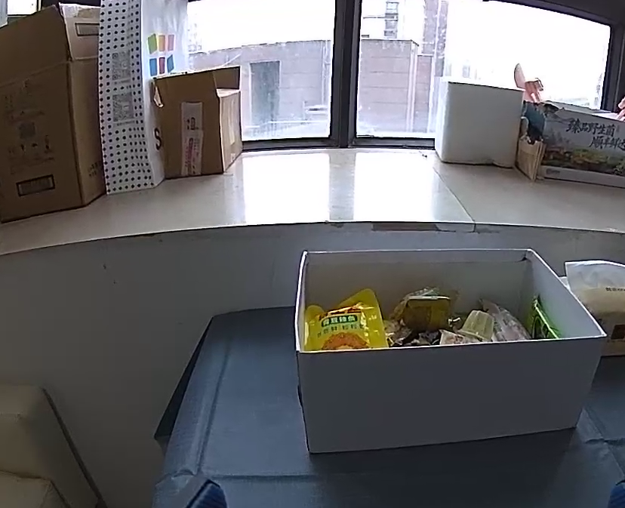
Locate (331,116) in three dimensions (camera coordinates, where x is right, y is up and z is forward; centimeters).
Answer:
(3.5, 34.0, 111.5)

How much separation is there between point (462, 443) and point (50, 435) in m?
0.76

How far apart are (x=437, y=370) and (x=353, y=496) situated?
0.14m

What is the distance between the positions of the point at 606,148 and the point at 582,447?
0.72 meters

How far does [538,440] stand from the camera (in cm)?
40.0

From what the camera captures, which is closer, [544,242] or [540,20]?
[544,242]

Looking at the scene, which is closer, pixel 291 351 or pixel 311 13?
pixel 291 351

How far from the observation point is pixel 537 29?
1.00 metres

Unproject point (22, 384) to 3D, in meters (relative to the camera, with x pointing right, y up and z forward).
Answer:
(-0.576, -0.207, 0.746)

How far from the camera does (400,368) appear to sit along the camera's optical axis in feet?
1.23

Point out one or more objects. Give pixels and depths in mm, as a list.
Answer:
- paper bag [143,89]: 804 mm
- green packet [540,317]: 479 mm
- tissue pack [618,308]: 488 mm
- white open box [441,387]: 383 mm
- yellow bag [344,328]: 462 mm

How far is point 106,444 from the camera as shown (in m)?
0.81

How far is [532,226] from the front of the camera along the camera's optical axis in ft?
2.00

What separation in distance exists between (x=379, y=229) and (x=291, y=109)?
629mm

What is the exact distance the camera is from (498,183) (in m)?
0.82

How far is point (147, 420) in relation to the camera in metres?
0.77

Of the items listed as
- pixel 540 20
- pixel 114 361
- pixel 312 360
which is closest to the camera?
pixel 312 360

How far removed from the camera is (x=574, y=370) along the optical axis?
37.6cm
